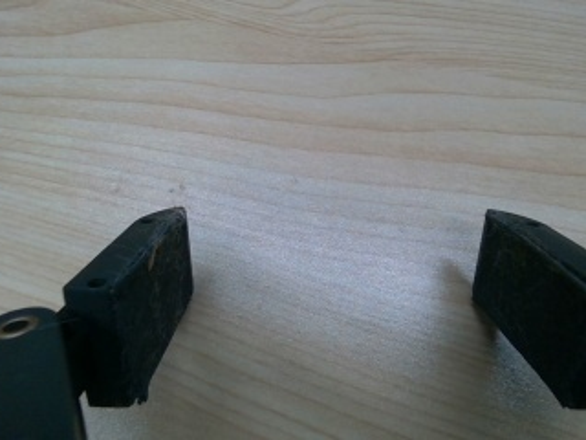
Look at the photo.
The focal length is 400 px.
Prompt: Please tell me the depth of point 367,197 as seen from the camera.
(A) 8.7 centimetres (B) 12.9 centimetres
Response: B

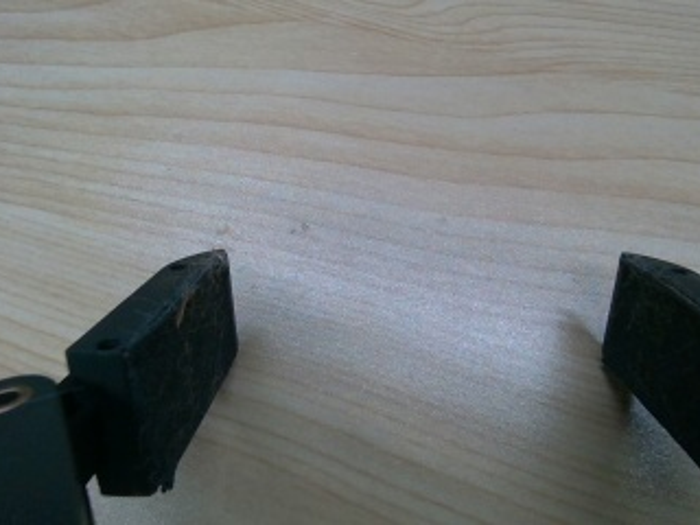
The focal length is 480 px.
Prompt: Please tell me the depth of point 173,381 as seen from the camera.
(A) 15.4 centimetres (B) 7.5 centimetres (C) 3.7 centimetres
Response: B

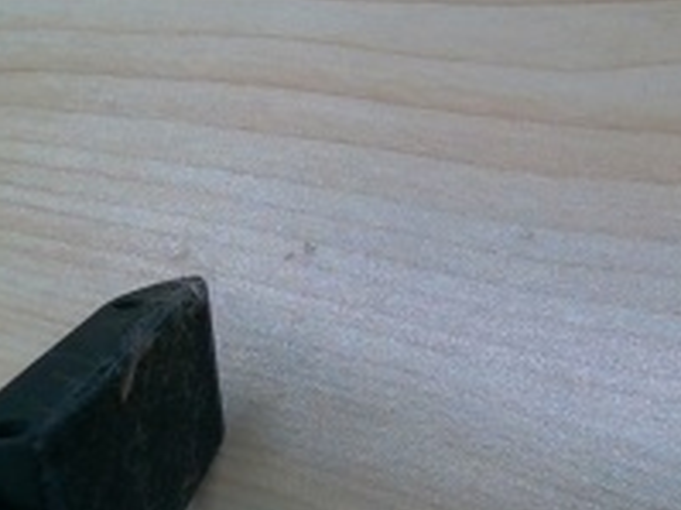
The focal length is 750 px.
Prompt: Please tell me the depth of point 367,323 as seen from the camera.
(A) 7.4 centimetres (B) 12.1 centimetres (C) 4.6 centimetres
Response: B

